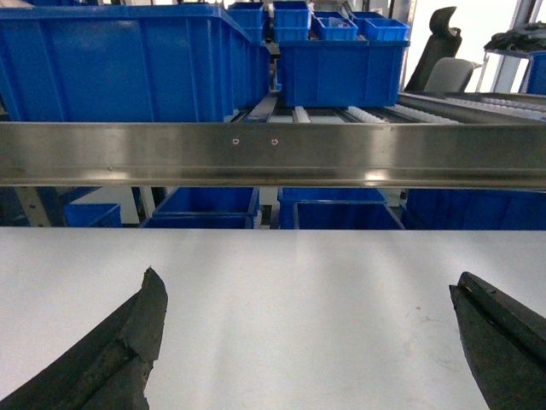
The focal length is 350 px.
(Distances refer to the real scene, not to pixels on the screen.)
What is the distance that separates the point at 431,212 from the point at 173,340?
2.798ft

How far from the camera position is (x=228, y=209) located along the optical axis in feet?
5.380

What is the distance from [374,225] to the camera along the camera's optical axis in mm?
1298

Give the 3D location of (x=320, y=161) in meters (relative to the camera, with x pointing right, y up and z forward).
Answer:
(0.062, 0.078, 0.535)

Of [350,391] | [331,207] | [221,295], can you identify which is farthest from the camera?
[331,207]

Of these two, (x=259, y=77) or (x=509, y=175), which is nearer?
(x=509, y=175)

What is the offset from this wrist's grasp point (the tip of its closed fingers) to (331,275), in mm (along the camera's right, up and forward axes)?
(66, -69, 401)

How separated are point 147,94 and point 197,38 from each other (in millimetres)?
109

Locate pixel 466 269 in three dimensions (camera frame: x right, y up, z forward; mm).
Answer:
(280, -86, 515)

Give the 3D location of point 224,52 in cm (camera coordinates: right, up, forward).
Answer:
(-9.0, 26.0, 56.0)

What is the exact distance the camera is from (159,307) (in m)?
0.096

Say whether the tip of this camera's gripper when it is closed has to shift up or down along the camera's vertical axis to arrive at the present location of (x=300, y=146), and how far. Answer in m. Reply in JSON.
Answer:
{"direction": "up", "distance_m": 0.122}

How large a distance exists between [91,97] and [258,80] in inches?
20.95

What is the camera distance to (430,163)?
1.781 ft

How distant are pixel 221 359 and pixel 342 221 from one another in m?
0.992

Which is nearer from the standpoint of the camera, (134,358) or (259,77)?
(134,358)

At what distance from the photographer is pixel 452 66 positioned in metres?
1.537

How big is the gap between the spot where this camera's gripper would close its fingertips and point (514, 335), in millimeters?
50

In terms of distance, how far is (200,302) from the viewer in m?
0.448

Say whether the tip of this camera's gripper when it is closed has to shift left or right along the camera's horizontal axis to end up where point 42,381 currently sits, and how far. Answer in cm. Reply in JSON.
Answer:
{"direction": "left", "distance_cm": 5.5}

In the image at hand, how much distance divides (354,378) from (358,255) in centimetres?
21.8

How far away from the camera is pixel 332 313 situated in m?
0.434

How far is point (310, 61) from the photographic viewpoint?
0.931 m

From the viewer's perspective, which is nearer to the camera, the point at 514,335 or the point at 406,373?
the point at 514,335

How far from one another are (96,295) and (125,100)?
0.932 feet

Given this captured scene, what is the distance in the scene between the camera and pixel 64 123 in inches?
19.46

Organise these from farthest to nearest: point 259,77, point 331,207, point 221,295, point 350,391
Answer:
point 331,207, point 259,77, point 221,295, point 350,391
